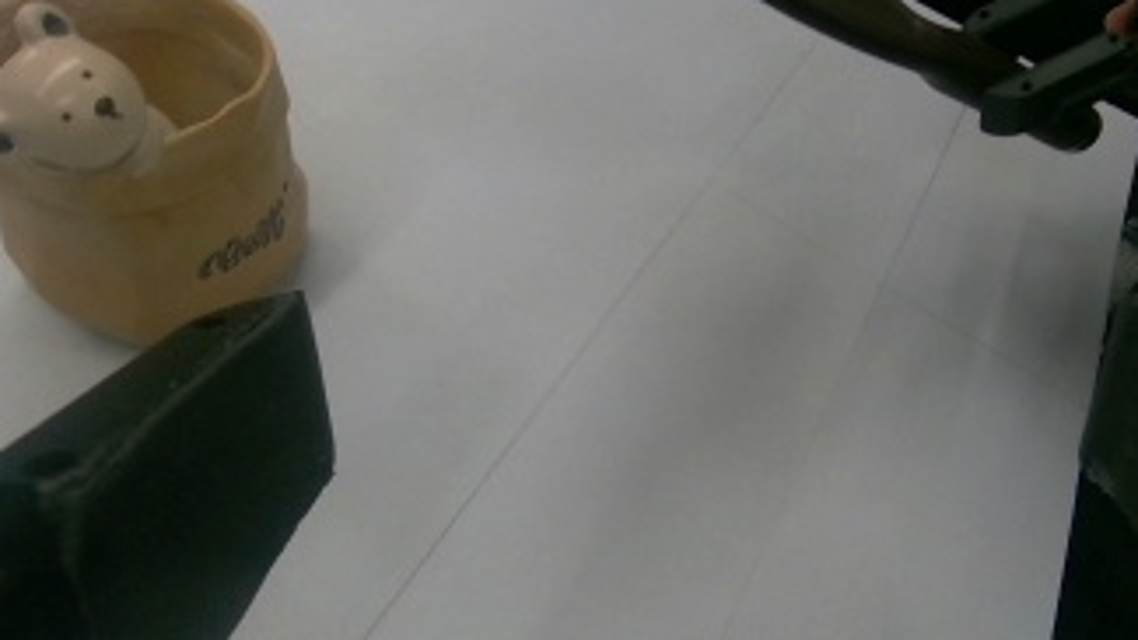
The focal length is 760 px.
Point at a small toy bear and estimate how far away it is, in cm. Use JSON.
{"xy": [71, 120], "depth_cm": 16.5}
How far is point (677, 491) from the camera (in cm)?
26.5
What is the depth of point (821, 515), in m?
0.275
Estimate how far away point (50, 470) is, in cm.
5.5
